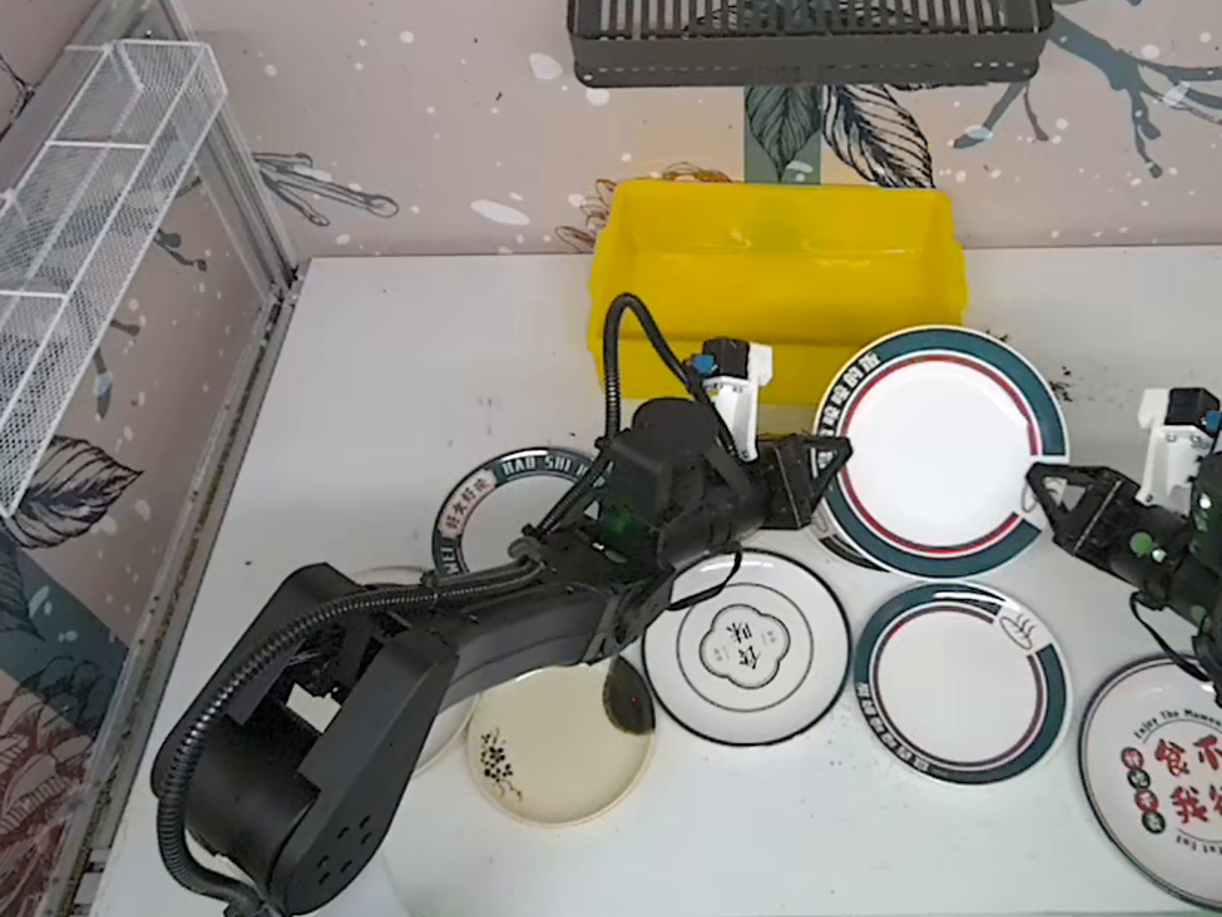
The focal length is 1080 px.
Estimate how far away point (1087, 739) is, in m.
0.867
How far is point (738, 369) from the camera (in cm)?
80.9
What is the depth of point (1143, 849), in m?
0.822
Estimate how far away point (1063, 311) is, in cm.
121.7
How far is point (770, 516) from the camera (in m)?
0.795
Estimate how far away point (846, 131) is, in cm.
117.8
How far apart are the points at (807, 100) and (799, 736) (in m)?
0.643
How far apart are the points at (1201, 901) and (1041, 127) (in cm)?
75.4
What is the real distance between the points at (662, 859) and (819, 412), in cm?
36.4
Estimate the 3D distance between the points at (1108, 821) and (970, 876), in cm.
11.4
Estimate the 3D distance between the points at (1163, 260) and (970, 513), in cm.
57.4
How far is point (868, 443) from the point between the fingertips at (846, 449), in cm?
1.9
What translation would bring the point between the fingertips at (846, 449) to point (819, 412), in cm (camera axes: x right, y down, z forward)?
-2.2, -3.0, -0.7
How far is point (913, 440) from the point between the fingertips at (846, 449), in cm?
5.5
